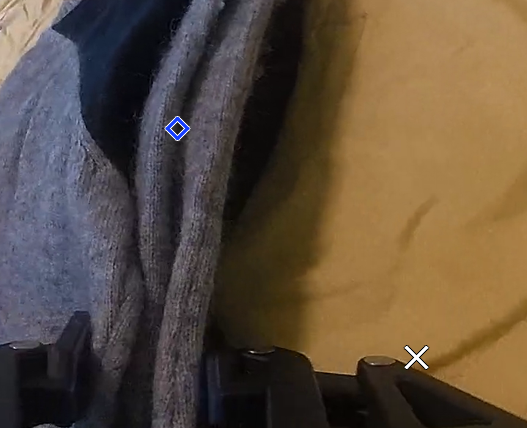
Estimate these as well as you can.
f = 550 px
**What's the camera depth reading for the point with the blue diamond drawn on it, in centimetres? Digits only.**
13

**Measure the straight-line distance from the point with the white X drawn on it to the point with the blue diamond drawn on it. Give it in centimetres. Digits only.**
8

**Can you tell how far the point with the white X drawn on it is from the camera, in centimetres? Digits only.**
12

